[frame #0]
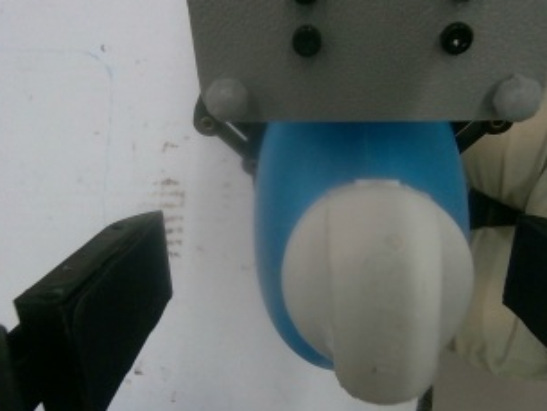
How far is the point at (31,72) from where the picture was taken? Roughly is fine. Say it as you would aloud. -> Thirty-nine centimetres
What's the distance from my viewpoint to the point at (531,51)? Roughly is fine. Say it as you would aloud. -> Eight centimetres
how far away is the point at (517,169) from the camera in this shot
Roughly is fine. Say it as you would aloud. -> Forty-four centimetres
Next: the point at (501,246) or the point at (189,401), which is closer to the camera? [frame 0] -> The point at (189,401)
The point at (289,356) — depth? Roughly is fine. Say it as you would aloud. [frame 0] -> Thirty-five centimetres
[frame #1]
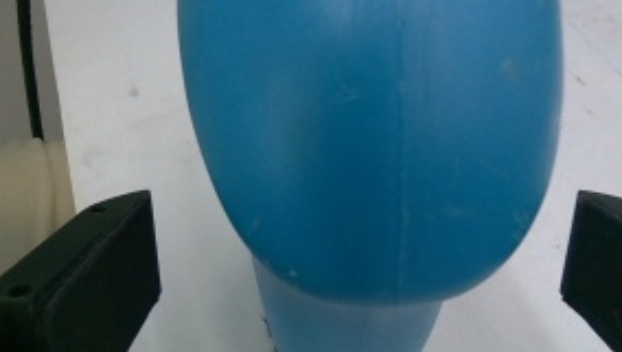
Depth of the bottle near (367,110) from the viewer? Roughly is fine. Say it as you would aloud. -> Five centimetres
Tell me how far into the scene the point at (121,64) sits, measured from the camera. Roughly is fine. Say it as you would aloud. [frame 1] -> Twenty-eight centimetres
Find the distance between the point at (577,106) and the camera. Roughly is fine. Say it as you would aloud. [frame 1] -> Twenty-six centimetres
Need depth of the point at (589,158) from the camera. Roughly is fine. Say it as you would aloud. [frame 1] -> Twenty-four centimetres
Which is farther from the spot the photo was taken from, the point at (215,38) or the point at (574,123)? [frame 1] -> The point at (574,123)
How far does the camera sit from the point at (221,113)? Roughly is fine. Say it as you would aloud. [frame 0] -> Nine centimetres
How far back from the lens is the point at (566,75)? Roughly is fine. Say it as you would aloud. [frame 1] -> Twenty-seven centimetres
